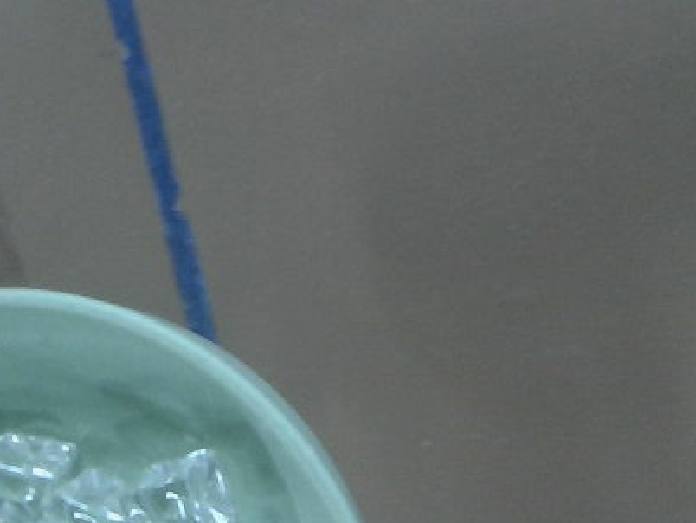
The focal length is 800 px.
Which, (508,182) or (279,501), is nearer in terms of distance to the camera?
(279,501)

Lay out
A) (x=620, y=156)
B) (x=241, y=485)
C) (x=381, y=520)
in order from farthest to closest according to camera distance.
1. (x=381, y=520)
2. (x=620, y=156)
3. (x=241, y=485)

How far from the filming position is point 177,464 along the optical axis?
0.195 meters

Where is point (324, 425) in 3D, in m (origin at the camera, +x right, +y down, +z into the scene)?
(-0.008, 0.054, 0.269)

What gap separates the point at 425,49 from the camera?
253 millimetres

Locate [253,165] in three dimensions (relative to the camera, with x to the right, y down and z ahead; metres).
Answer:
(-0.032, -0.033, 0.269)

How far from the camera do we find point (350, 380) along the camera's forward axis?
266mm

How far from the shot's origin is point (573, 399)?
0.821 ft

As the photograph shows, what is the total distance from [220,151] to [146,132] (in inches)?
1.15

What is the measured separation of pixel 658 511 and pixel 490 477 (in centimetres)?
4.9

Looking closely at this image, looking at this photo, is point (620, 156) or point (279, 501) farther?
point (620, 156)

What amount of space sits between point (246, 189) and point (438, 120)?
0.069 meters

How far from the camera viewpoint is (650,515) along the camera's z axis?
0.248 metres

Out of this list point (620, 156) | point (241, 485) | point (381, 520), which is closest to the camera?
point (241, 485)

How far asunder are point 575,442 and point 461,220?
0.076 meters

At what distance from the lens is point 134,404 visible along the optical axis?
0.194m

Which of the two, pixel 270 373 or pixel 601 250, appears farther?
pixel 270 373

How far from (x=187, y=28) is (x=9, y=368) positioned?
0.448 ft

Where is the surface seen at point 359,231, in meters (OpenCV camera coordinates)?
(0.004, -0.010, 0.262)

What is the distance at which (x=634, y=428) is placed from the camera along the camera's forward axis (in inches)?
9.72

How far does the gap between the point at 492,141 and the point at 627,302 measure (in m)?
0.063

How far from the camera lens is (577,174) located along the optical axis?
0.804 ft

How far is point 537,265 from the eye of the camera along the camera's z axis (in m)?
0.250
